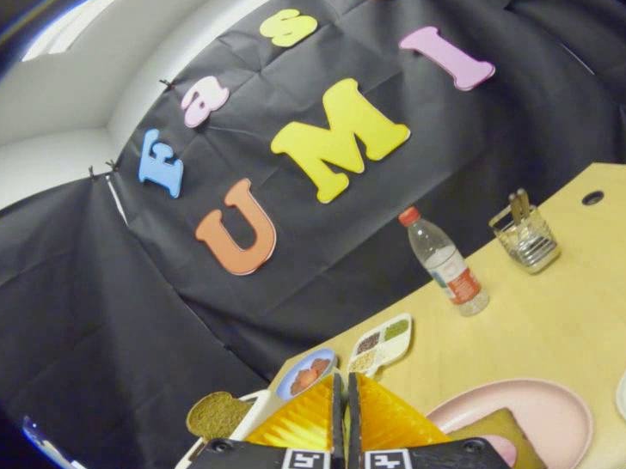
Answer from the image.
What's the z-distance of the small blue dish at column 306, row 374 from the camera? I need it in inches.
approximately 23.9 inches

How far back from the lens is the pink plate at column 555, row 411? I need it in inches.
approximately 4.7 inches

how far is the small blue dish at column 306, row 374 from the pink plate at column 555, row 411 in real life
I need it in inches.
approximately 23.0 inches

I'm wondering how far pixel column 352, row 246 is from pixel column 207, row 324. I need it in inches.
approximately 26.8 inches

Pixel column 506, row 418 is how far from the camera? I need it in inches.
approximately 6.2 inches

